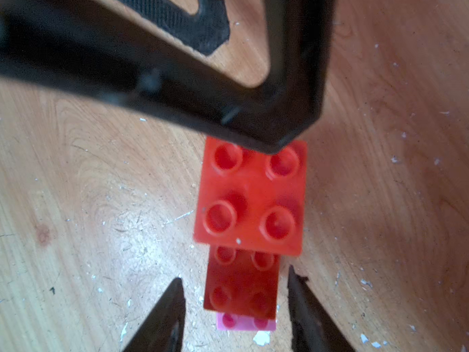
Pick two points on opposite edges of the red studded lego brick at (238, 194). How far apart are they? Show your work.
Physical size ≈ 3.5 cm
Opposite edges: (199, 192), (304, 198)
Apparent size = √((304 - 199)² + (198 - 192)²) = 105 px
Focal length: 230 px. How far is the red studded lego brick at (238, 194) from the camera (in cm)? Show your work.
Distance from the camera = focal length × physical size / apparent size = 230 × 3.5 / 105 = 7.7 cm
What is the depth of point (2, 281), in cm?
17.3
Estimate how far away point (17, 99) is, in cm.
18.5
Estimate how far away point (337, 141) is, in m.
0.164
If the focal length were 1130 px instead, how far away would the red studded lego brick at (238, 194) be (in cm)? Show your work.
Distance from the camera = focal length × physical size / apparent size = 1130 × 3.5 / 105 = 37.7 cm
